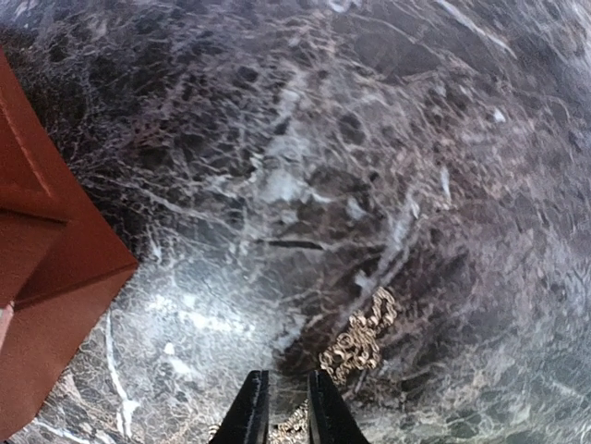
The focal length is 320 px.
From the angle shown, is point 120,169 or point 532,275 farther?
point 120,169

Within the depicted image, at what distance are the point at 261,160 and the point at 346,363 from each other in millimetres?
74

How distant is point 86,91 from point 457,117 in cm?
14.4

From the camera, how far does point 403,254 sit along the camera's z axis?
95 mm

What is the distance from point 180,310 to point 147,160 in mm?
56

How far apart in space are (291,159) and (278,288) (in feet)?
0.136

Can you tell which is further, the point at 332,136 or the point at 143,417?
the point at 143,417

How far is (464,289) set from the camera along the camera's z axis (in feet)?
0.303

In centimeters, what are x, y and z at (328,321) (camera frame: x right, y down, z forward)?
(1.4, 3.2, 10.0)

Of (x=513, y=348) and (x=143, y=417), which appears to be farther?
(x=143, y=417)

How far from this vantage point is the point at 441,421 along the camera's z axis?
97mm

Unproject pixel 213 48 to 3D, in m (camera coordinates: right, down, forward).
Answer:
(-0.026, -0.062, 0.099)

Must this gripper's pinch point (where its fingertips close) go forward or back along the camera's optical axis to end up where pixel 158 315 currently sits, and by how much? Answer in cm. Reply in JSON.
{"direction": "forward", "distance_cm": 1.7}

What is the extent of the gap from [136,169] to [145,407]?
0.104 meters

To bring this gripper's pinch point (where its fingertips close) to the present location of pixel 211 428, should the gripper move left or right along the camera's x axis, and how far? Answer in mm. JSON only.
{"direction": "left", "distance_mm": 32}

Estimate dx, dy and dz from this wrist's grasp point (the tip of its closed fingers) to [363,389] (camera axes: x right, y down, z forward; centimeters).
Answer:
(2.7, 0.8, 0.7)

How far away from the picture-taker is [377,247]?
0.315 ft

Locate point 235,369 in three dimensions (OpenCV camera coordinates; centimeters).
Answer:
(-1.9, 5.4, 10.7)

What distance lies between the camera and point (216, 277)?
10.5 cm

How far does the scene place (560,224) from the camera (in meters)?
0.084

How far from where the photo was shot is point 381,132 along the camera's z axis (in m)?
0.093

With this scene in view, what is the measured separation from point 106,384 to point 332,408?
0.373 feet

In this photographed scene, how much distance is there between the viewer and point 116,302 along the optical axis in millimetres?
114

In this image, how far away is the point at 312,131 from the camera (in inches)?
3.79

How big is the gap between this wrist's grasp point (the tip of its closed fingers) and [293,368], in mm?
10
